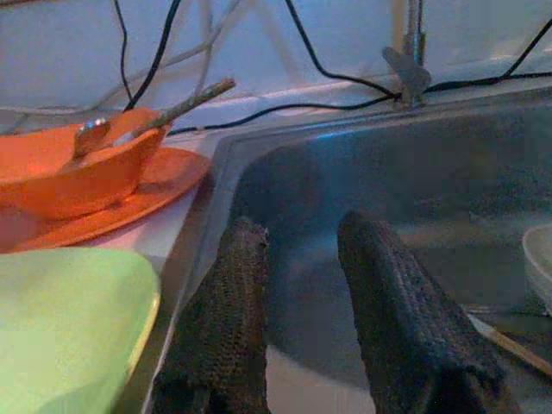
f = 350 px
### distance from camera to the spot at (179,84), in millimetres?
482 millimetres

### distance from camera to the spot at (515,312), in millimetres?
380 millimetres

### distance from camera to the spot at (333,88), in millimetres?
489 millimetres

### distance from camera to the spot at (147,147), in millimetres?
281 millimetres

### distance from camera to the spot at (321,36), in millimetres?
461 millimetres

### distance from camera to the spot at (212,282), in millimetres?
71 millimetres

